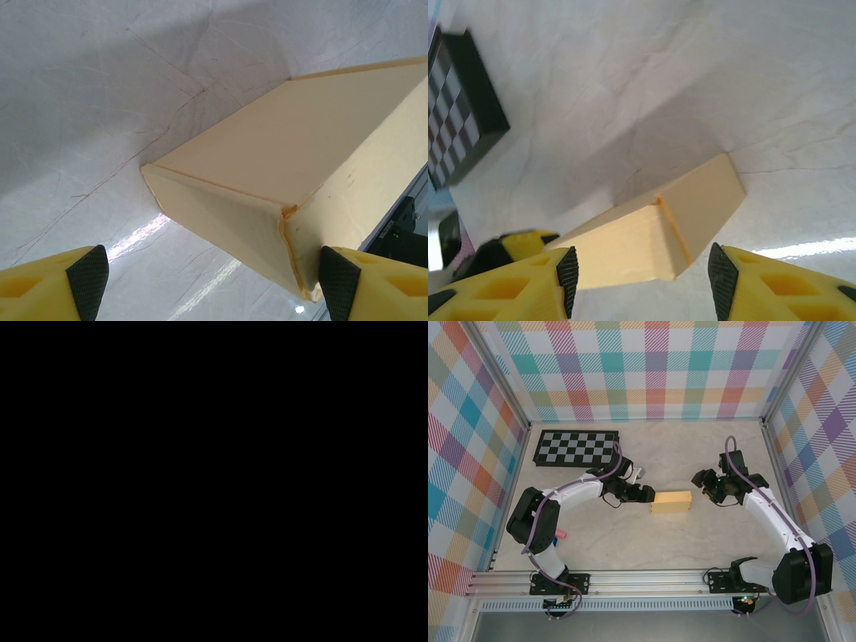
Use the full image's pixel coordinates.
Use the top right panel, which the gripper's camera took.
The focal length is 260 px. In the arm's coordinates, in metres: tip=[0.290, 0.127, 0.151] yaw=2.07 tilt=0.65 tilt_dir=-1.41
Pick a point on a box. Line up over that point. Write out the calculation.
Box: at (649, 241)
Spot straight below the gripper: (751, 166)
Error right in the image ≈ -0.025 m
Error up in the image ≈ -0.021 m
Image right, in the arm's axes = (cos(yaw), sin(yaw)) = (cos(2.07), sin(2.07)) = (-0.479, 0.878)
Image up, in the arm's axes = (-sin(yaw), cos(yaw)) = (-0.878, -0.479)
Move = error right · image right + error up · image up = -0.025 · (-0.479, 0.878) + (-0.021) · (-0.878, -0.479) = (0.030, -0.012) m
New position = tip + move = (0.290, 0.127) + (0.030, -0.012) = (0.320, 0.115) m
Distance to move = √(0.030² + (-0.012)²) = 0.032 m
Lined up already (within 0.02 m)? 0.032 ≥ 0.02, so no
